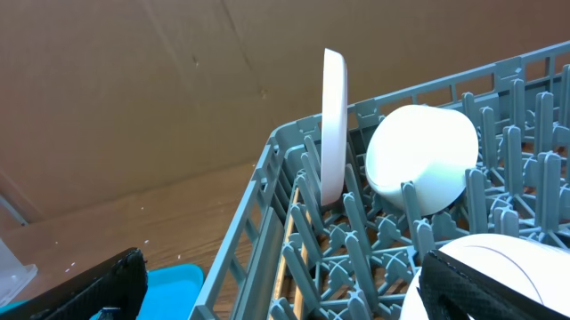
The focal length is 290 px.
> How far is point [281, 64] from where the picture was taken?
0.561 metres.
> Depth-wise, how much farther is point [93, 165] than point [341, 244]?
0.419 metres.
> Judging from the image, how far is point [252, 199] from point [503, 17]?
0.521 metres.
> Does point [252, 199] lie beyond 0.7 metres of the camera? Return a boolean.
False
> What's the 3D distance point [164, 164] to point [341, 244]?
0.532 metres.
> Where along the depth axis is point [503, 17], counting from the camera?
0.481 metres.
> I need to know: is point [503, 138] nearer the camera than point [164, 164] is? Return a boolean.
True
